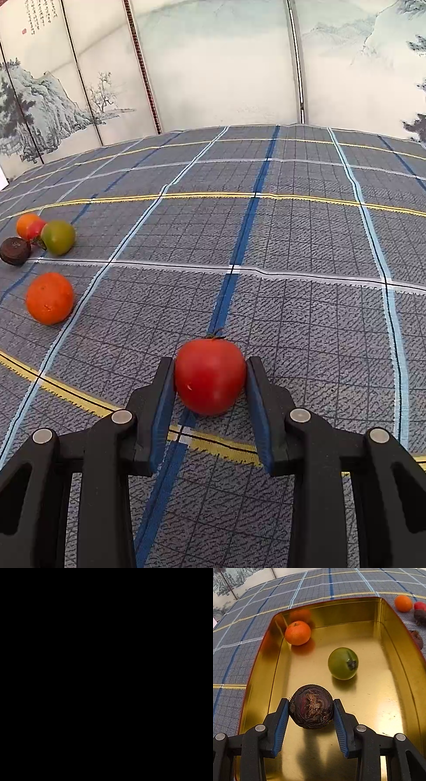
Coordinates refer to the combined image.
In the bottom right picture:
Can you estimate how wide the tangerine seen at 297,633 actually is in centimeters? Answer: Best guess: 4 cm.
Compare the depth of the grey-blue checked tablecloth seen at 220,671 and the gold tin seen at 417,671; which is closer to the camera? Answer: The gold tin.
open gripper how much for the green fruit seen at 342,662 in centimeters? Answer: I'd estimate 3 cm.
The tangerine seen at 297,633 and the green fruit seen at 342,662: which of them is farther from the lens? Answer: The tangerine is the farther one.
